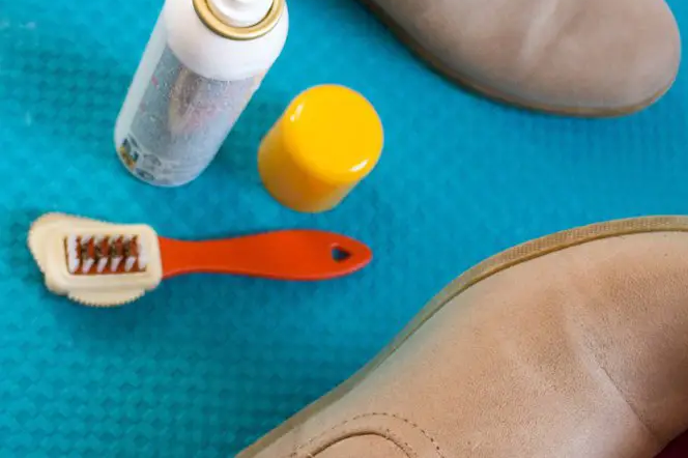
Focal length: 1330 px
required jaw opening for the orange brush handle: 2.2 cm
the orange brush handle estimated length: 10.2 cm
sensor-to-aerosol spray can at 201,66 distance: 54.8 cm
